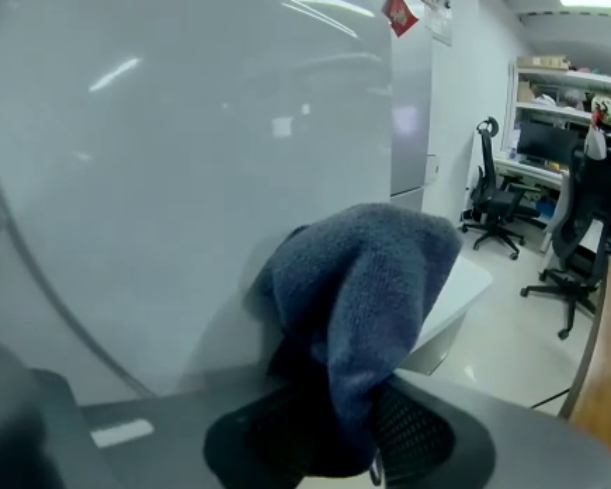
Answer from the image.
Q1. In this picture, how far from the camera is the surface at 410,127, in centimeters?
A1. 72.8

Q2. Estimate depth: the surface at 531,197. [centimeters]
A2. 158.0

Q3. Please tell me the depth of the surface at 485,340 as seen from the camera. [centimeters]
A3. 77.6

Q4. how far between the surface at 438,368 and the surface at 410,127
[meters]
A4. 1.089

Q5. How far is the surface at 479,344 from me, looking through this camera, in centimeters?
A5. 77.2

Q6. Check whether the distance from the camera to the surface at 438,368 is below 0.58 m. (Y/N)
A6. N

